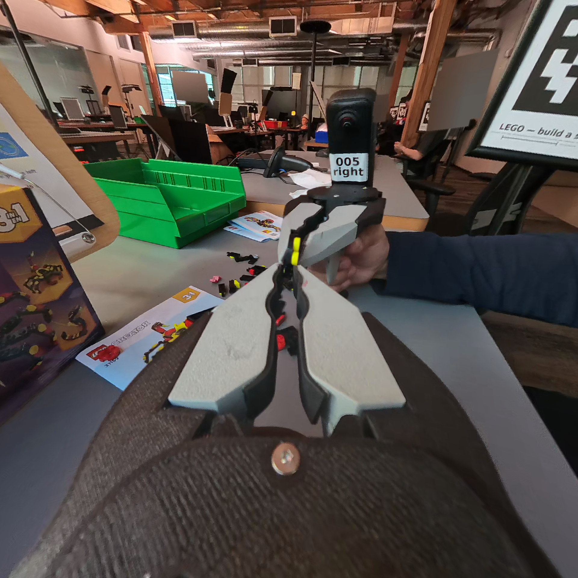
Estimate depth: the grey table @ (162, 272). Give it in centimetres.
34.8 cm

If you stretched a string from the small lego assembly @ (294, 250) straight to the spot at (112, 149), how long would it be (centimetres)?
224.3 cm

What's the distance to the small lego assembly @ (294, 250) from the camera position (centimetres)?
14.6 cm

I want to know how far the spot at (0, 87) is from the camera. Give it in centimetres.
24.9 cm

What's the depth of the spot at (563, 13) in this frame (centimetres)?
43.6 cm

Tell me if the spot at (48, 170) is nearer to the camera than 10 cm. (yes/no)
no

